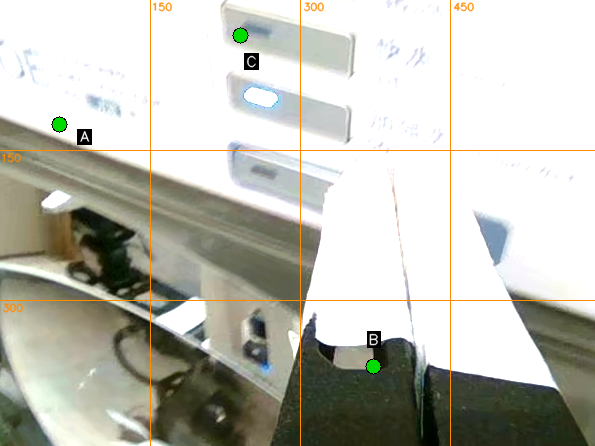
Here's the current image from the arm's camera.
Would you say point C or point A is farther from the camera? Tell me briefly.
Point A is farther.

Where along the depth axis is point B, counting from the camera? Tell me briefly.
Roughly 87mm.

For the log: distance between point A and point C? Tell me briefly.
Straight line: 84mm.

